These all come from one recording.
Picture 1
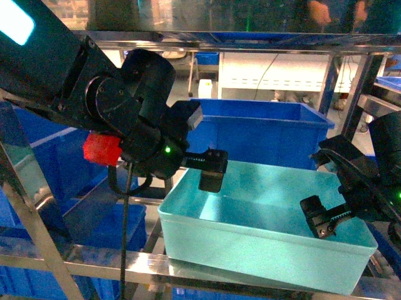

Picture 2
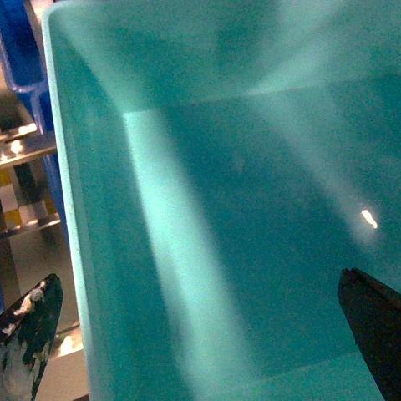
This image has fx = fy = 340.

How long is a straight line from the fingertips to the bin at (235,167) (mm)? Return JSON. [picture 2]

{"value_mm": 185}

